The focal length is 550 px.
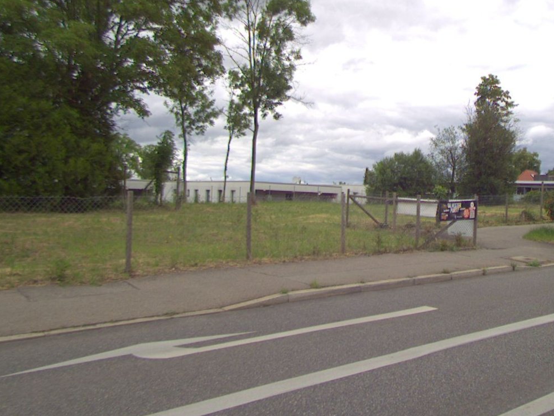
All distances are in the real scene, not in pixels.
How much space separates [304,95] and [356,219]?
15667 millimetres

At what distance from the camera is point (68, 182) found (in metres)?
23.6

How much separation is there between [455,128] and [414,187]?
9.32 m

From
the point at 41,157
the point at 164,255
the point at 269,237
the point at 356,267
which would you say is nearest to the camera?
the point at 356,267

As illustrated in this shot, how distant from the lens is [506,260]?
1159 centimetres

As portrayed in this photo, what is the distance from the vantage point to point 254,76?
32.9m

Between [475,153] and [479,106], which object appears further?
[479,106]

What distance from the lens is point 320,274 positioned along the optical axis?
373 inches

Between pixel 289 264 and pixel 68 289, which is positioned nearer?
pixel 68 289

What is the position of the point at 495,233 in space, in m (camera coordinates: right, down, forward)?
(7.43, 0.86, 17.97)

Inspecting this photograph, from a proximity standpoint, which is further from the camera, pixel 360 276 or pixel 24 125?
pixel 24 125

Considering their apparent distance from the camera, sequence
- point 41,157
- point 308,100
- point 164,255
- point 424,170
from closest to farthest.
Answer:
point 164,255, point 41,157, point 308,100, point 424,170

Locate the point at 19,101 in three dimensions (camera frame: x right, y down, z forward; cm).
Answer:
(-957, -387, 2269)

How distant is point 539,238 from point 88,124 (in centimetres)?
1948

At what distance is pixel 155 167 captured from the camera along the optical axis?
93.4ft

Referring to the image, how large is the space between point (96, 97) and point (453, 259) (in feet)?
67.5

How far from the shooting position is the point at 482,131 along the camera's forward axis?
55.4 metres

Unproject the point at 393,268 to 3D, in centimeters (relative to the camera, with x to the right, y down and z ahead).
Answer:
(215, 109, 1003)

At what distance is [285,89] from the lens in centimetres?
3314

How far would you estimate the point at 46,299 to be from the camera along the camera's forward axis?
7767mm

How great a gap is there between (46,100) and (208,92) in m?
16.1

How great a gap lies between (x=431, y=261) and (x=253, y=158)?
23.4 m

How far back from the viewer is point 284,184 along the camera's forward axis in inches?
2475
